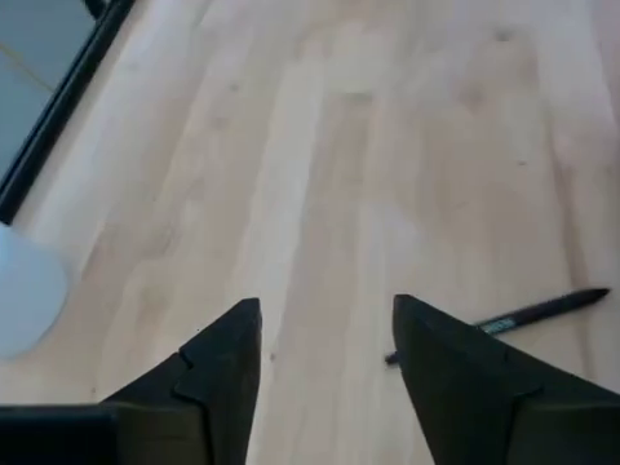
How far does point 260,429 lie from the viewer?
0.863 feet

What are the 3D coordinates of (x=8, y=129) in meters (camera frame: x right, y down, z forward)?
(-1.501, -0.511, 1.975)

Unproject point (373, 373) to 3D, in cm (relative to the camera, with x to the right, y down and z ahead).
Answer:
(4.0, 9.1, 26.9)

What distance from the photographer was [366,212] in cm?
33.2

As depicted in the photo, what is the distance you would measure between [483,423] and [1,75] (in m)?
2.96

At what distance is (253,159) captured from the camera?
381 millimetres

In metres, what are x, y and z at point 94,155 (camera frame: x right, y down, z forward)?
(-0.227, -0.081, 0.427)

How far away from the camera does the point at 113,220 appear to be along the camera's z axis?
375 mm

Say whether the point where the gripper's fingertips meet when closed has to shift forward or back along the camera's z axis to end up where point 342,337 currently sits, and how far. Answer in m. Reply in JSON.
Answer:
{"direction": "forward", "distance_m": 0.174}

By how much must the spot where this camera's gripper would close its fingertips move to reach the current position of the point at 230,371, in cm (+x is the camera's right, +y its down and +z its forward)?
(-1.7, 0.4, -3.8)

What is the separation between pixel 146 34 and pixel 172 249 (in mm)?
336

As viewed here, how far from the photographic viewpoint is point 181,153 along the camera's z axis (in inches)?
15.89

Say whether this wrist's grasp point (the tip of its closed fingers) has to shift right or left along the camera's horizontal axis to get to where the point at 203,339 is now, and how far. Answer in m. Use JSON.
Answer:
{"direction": "left", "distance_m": 0.024}

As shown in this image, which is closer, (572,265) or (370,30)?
(572,265)

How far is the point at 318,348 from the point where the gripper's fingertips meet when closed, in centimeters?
18.3

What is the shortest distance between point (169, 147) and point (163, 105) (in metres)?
0.07

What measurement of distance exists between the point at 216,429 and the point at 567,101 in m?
0.39

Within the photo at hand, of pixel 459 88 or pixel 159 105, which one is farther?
pixel 159 105

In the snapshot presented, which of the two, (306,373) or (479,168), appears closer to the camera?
(306,373)

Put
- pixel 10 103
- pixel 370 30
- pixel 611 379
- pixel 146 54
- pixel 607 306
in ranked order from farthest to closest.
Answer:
pixel 10 103
pixel 146 54
pixel 370 30
pixel 607 306
pixel 611 379

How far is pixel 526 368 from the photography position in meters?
0.07

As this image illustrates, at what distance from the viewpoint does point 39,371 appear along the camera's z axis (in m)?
0.31

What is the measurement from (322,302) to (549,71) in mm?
281

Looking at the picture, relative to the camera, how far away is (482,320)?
274 millimetres

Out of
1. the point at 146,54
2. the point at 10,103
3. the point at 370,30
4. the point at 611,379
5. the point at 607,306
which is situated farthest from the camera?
the point at 10,103

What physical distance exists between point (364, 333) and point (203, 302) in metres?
0.12

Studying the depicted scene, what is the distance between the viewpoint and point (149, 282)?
33.4cm
